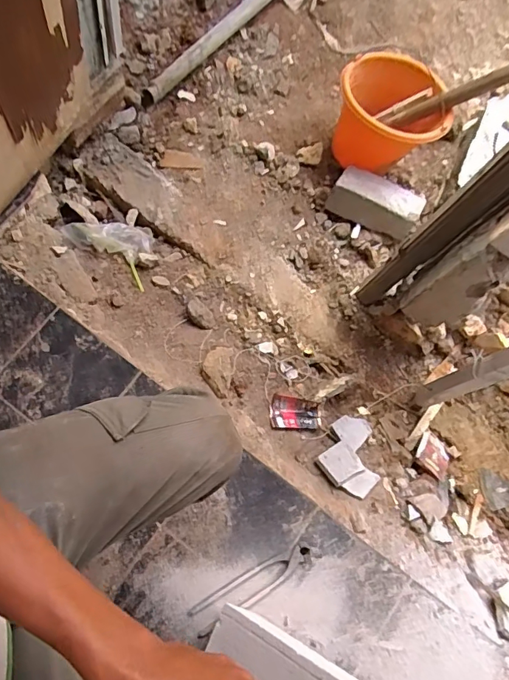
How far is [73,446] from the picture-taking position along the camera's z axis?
1.462 ft

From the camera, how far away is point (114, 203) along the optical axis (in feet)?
3.571

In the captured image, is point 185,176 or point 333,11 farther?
point 333,11

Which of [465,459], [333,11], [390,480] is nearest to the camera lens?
[390,480]

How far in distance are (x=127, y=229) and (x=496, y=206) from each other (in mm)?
694

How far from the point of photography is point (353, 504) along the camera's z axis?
2.941 ft

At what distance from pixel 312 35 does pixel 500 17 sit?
1.778 ft

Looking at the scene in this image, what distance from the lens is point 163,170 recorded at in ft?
3.689

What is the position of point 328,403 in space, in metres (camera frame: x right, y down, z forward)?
(0.147, 0.145, 1.020)

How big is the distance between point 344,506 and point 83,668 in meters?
0.684

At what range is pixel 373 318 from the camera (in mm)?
1093

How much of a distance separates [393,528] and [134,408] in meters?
0.626

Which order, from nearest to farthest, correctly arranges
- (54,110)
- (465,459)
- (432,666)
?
(432,666)
(54,110)
(465,459)

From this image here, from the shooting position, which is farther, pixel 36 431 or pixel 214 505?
pixel 214 505

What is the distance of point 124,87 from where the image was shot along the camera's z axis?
1.084 m

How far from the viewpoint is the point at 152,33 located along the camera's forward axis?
1.218 metres

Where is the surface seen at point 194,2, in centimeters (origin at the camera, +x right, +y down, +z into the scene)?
(-17.8, -86.7, 129.6)

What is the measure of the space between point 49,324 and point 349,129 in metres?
0.807

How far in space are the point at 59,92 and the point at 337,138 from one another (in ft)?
2.103

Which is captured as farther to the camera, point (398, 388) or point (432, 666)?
point (398, 388)

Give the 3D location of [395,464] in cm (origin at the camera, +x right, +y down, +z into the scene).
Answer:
(28.0, 26.8, 99.5)

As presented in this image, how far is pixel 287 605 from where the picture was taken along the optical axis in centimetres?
74.0

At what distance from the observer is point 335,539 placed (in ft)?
2.622
